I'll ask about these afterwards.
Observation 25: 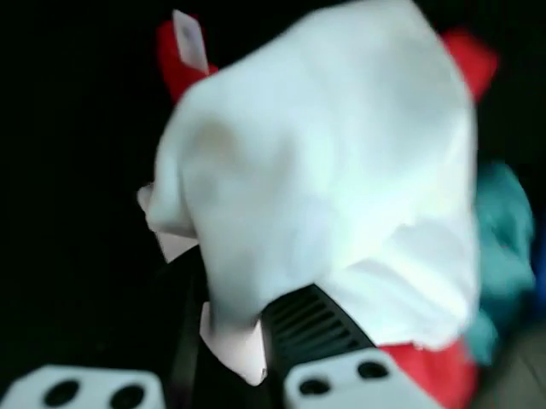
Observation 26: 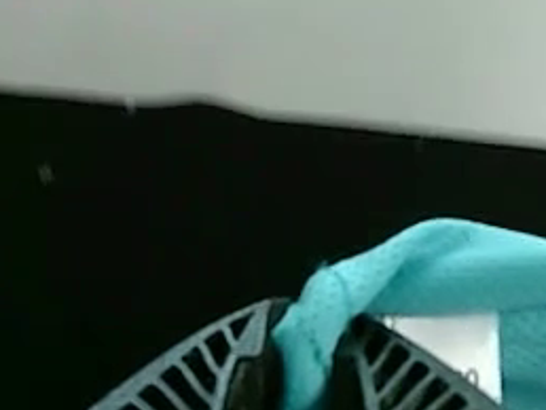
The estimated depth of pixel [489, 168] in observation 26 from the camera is 22.1 inches.
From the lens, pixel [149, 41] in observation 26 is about 23.1 inches away.
